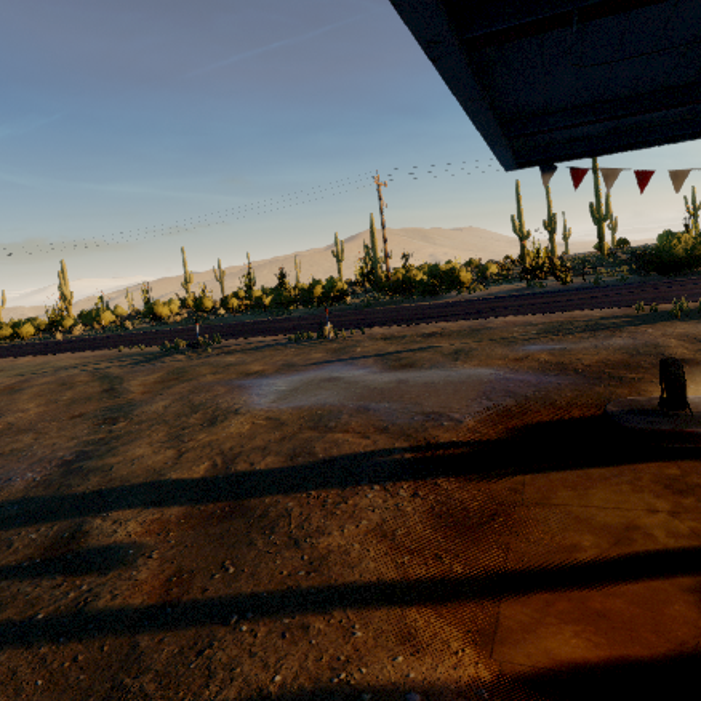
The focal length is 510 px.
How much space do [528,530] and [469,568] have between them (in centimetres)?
77

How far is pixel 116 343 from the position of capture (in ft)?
92.5

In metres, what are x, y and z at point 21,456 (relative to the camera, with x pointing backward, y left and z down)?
(-9.39, 5.83, 1.83)

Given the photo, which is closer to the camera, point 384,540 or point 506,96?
point 384,540

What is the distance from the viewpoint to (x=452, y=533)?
4996mm

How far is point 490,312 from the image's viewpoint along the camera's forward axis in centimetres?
1918

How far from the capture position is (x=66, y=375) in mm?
19057

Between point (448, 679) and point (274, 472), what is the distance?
399 cm

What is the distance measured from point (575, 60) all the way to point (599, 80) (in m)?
0.94

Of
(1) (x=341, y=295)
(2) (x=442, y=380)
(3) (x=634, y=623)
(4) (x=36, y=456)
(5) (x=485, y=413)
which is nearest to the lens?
(3) (x=634, y=623)

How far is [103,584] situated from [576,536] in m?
4.25

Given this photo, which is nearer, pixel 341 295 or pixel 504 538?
pixel 504 538

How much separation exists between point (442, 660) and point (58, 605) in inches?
130

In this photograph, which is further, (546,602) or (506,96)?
(506,96)

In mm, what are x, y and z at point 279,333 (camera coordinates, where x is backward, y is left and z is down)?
(-21855, 3021, -810)

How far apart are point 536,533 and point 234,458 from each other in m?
4.43

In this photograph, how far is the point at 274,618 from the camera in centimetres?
411

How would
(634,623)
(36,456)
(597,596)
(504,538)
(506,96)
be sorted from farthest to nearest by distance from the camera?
(36,456) > (506,96) > (504,538) > (597,596) > (634,623)

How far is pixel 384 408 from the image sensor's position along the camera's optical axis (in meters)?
9.33

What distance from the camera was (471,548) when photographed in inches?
186

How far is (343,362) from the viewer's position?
14.1 m

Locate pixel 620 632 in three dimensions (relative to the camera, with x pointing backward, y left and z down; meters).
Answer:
(-3.53, -1.75, 1.81)

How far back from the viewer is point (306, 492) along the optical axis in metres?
6.23
